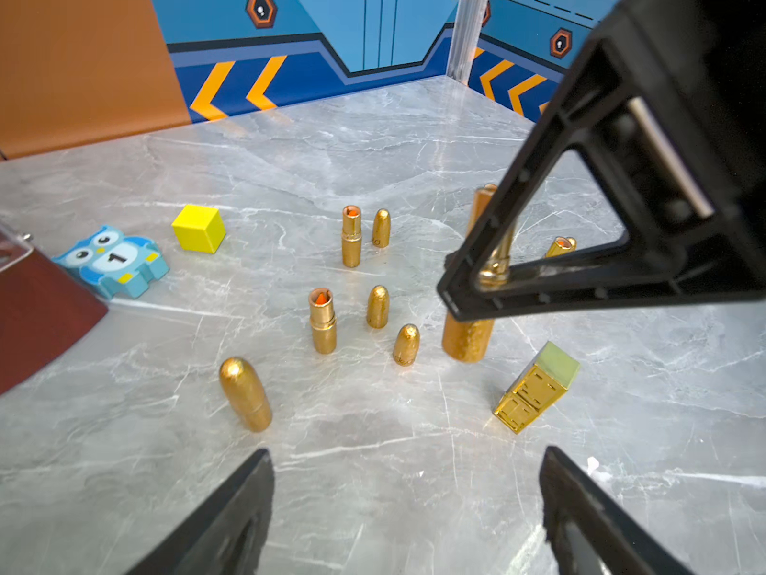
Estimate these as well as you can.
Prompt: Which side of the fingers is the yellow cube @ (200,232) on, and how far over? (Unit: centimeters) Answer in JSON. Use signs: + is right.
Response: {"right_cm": -18.7}

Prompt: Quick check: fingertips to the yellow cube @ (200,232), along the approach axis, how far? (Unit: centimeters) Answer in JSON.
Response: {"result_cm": 21.5}

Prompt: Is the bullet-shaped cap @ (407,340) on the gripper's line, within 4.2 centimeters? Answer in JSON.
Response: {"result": false}

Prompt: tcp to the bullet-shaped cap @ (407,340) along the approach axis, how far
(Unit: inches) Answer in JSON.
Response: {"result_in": 5.4}

